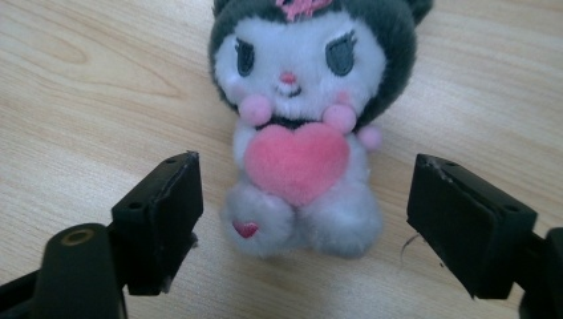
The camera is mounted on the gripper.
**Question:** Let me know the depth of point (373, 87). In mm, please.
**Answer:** Roughly 99 mm.

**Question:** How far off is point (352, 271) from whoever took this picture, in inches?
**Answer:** Roughly 5 in.

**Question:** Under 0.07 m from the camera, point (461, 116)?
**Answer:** Nope.

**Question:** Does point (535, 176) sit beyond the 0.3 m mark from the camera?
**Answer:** Nope.

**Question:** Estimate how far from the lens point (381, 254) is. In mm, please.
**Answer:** Roughly 137 mm.

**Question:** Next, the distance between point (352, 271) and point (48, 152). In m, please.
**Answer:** Roughly 0.15 m.

